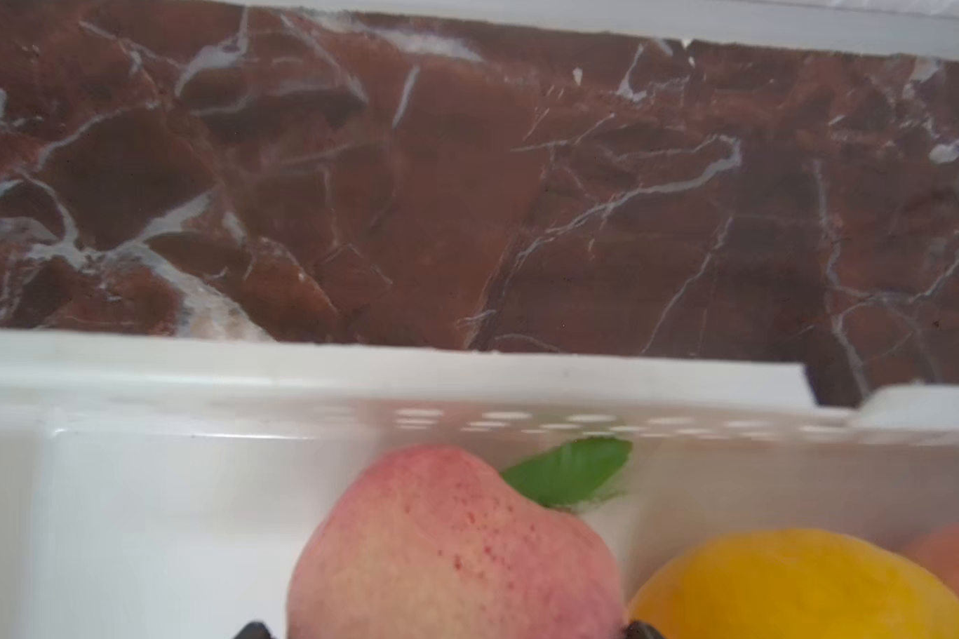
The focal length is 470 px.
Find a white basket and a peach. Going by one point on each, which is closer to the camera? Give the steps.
White basket: at (167, 459), depth ≈ 13.2 cm
Peach: at (457, 596), depth ≈ 7.7 cm
Depths: 7.7 < 13.2
Closer to the camera: peach
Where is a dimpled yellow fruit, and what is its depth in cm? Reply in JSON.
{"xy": [826, 635], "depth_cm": 9.1}
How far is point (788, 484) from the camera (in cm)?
14.9
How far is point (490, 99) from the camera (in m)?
0.159
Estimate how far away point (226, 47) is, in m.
0.153
